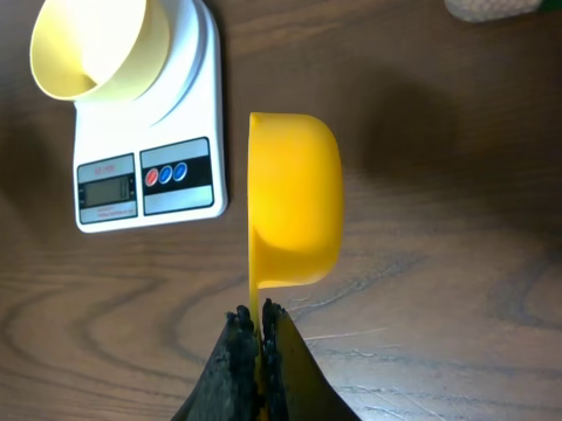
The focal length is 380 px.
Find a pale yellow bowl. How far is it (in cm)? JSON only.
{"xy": [102, 39], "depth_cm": 32.6}
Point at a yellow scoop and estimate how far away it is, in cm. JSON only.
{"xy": [294, 157], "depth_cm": 10.3}
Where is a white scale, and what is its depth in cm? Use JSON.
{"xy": [149, 171], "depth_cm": 31.3}
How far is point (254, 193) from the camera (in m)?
0.097
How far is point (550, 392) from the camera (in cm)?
19.8
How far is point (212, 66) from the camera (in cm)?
30.2
